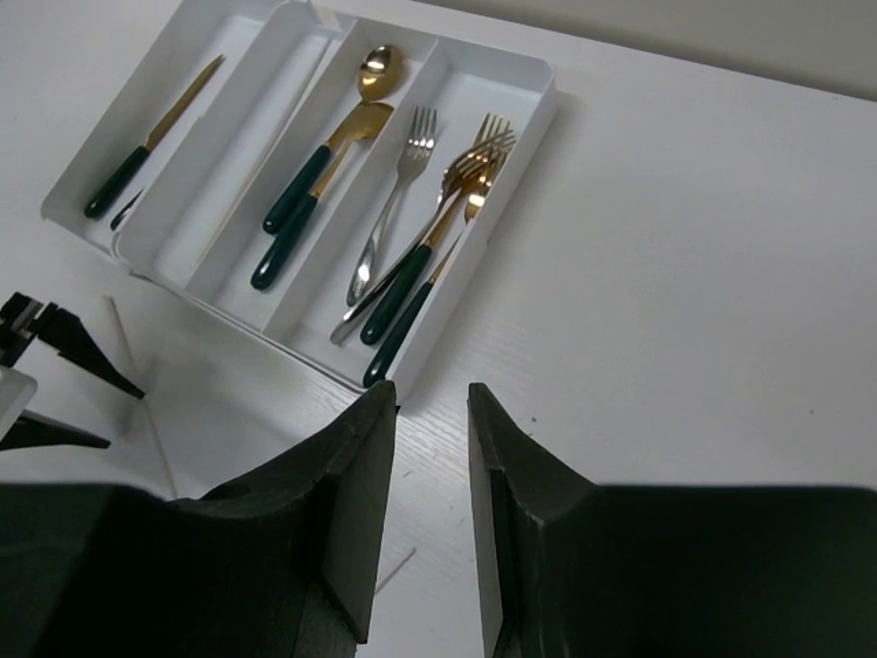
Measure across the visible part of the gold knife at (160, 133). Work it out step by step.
Real size: about 19.3 cm
Edges: (88, 217), (224, 61)
Apparent size = sqrt((224 - 88)^2 + (217 - 61)^2) = 207 px
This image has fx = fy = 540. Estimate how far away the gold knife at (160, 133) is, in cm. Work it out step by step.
Depth = focal length * real size / apparent size = 540 * 19.3 / 207 = 50.3 cm
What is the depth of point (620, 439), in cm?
32.4
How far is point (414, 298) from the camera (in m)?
0.37
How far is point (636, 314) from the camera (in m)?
0.34
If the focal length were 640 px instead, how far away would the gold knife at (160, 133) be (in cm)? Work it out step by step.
Depth = focal length * real size / apparent size = 640 * 19.3 / 207 = 59.7 cm
